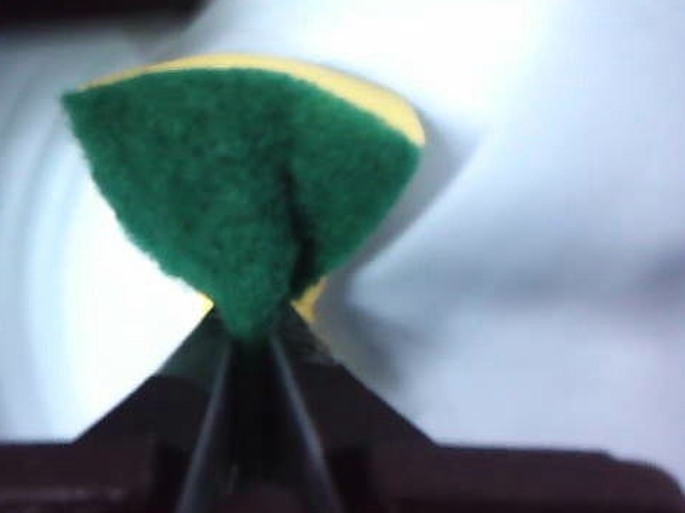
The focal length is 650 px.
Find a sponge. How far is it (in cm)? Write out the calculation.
Position in the image: (249, 170)
Opposite edges: (163, 64), (352, 253)
Size in the image = √((352 − 163)² + (253 − 64)²) = 267 px
Physical size ≈ 5.8 cm
Depth = focal length × physical size / size in the image = 650 × 5.8 / 267 = 14.1 cm
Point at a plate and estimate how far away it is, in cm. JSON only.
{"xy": [521, 308], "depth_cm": 19.1}
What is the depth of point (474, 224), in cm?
19.6
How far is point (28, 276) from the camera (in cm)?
22.3
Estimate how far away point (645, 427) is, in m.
0.174
